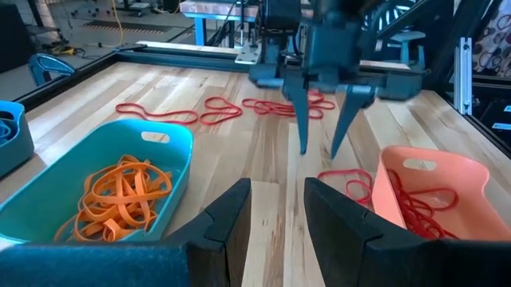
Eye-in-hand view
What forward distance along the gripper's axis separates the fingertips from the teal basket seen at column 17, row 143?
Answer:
0.171 metres
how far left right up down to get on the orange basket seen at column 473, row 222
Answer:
0.197 metres right, then 0.098 metres down
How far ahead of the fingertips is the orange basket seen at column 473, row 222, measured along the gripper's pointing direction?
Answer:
0.111 metres
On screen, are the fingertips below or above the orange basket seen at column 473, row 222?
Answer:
Above
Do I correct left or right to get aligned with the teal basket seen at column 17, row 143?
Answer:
Left
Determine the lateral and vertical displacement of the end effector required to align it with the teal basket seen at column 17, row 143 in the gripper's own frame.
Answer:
0.278 metres left, then 0.040 metres down
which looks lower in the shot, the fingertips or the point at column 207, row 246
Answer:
The point at column 207, row 246
